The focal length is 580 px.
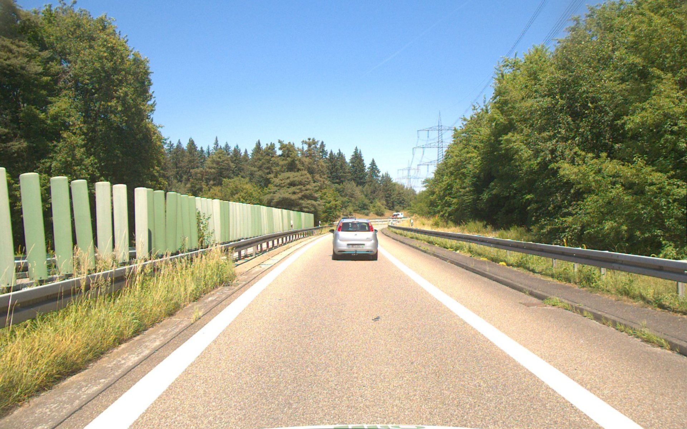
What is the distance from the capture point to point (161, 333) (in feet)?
24.3

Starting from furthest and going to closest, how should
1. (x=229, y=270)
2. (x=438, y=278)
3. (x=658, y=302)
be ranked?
(x=438, y=278) > (x=229, y=270) > (x=658, y=302)

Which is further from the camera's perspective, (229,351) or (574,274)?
(574,274)

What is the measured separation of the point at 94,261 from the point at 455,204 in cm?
6136

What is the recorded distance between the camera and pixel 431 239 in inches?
1288

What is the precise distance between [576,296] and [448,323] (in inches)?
131

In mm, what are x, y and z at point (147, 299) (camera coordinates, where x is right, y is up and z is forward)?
(-2798, -1162, 8006)

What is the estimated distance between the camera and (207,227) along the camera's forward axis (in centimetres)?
1455

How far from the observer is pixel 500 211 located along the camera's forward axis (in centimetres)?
4615

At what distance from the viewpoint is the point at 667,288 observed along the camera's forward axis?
9.62m

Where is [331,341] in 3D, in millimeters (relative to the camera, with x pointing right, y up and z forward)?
(-217, -1529, 7094)

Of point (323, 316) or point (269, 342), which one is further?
point (323, 316)

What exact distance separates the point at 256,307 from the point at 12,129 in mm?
32402

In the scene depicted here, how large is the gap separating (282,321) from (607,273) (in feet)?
22.5

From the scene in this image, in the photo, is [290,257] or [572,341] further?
[290,257]

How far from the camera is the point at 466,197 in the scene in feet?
157

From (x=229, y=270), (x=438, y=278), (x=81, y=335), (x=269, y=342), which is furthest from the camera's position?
(x=438, y=278)

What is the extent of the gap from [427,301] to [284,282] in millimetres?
3983

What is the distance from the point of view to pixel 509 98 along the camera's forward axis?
36608 mm

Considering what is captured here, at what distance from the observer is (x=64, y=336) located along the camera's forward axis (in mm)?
5741

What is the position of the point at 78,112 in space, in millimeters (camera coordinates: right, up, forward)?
(-15730, 5459, 33573)

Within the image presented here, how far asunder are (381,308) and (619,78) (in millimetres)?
17073

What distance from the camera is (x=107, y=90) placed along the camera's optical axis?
112 ft
